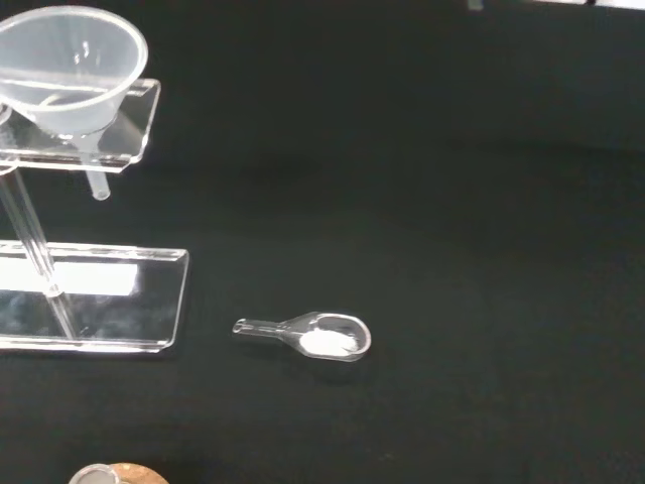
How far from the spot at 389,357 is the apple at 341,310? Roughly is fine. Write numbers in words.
No apple in view.
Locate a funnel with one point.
69,65
